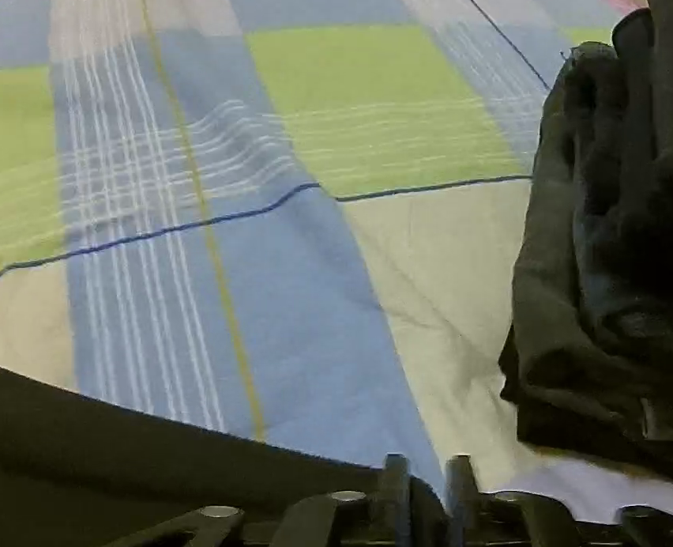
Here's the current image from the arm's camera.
Relative to point x=182, y=439, how far back does point x=463, y=30 sit?
Answer:
Around 0.288 meters
Estimate depth: point x=134, y=508.
Answer:
Around 0.193 meters
Say how far point x=240, y=284 is from point x=204, y=48.
Answer:
Around 0.216 meters
